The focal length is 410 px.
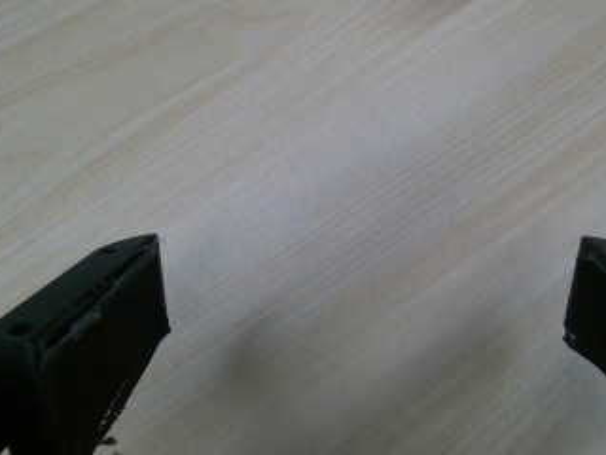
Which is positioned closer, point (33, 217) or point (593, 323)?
point (593, 323)

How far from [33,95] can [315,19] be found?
0.364 ft

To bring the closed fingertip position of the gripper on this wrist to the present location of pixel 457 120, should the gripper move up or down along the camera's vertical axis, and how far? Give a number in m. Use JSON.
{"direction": "up", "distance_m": 0.044}

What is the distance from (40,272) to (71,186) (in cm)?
3.0

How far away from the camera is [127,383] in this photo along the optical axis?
79mm

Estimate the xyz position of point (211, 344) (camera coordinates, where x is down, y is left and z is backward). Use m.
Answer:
(0.034, 0.027, -0.122)

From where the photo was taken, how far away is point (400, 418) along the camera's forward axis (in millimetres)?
109

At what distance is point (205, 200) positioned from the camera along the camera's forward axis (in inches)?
5.41

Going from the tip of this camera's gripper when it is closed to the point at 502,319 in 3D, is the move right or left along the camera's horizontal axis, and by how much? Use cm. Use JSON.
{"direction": "right", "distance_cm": 4.0}

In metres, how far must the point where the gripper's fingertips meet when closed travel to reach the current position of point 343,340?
0.026

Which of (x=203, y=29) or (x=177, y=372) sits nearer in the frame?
(x=177, y=372)

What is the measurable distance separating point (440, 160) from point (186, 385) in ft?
0.339

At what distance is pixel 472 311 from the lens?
11.5 cm

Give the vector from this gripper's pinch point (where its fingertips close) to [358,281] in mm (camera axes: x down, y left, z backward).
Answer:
(9, 0, -9)

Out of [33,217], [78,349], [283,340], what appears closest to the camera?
[78,349]

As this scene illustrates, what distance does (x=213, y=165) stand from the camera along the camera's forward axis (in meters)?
0.141

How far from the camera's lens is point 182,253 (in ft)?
0.434

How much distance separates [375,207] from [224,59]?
8.1 centimetres

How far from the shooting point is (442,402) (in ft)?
0.357

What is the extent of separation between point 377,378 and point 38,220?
12.2cm

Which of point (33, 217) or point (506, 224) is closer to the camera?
point (506, 224)

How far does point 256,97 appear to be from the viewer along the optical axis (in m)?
0.148

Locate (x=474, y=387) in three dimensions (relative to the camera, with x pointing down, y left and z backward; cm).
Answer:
(4.4, -4.7, -10.9)

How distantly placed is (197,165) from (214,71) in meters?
0.039

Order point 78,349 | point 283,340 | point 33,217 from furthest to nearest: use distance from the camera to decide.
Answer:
point 33,217 → point 283,340 → point 78,349

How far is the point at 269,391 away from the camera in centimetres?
11.5

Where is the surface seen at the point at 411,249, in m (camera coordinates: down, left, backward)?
(0.007, -0.033, -0.123)
